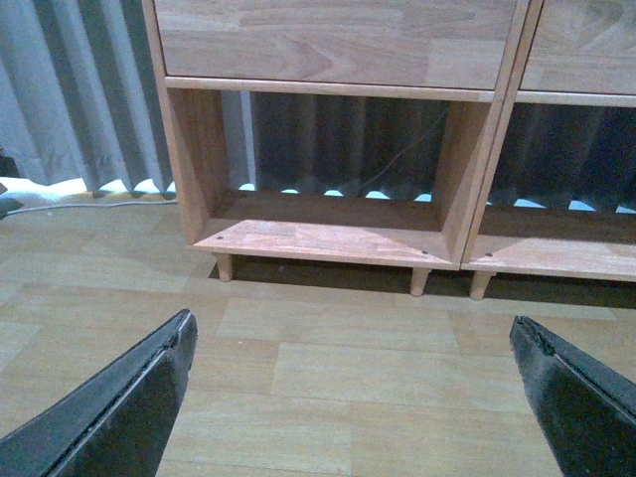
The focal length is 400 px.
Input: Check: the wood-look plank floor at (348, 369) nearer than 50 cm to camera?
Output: No.
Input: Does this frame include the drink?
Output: No.
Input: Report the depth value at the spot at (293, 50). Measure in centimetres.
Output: That's 62.8 cm.
